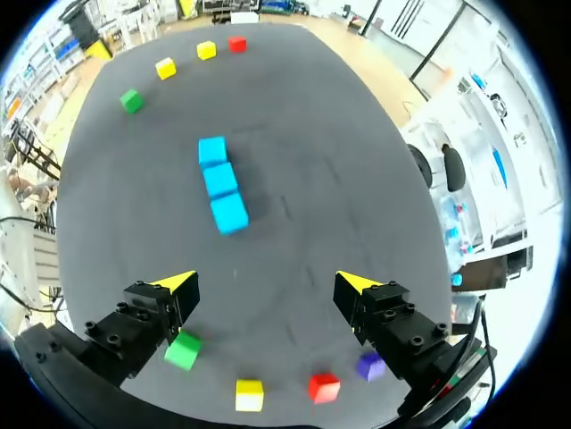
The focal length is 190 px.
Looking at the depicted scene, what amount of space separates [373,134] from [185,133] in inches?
12.11

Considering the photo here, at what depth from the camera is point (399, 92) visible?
1.61m

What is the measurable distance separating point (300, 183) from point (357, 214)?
0.09 m

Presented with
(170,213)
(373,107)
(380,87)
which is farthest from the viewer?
(380,87)

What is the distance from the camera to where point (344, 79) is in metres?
0.32

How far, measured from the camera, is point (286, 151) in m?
0.24

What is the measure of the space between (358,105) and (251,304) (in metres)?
0.38

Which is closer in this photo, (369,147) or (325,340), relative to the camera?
(325,340)

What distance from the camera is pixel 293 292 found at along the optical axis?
0.645 ft

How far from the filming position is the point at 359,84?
0.33 m

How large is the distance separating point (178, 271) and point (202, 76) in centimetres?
32.7

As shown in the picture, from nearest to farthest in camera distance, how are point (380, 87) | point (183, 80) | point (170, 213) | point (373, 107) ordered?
point (170, 213) → point (183, 80) → point (373, 107) → point (380, 87)

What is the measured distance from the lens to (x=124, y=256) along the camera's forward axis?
0.17 m

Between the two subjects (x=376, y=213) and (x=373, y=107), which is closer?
(x=376, y=213)

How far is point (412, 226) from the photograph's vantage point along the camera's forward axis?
246 millimetres

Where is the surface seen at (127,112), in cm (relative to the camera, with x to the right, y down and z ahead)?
(-26.0, -17.1, 22.6)

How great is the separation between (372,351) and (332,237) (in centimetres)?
19.0

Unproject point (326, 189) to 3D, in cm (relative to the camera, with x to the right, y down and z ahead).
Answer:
(6.8, -2.4, 23.7)

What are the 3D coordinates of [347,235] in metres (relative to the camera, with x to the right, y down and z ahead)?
(0.094, 0.034, 0.225)

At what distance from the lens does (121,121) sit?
0.22 metres

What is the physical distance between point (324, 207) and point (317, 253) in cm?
5.7

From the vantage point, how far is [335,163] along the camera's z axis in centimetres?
25.1

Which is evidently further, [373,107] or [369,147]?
[373,107]
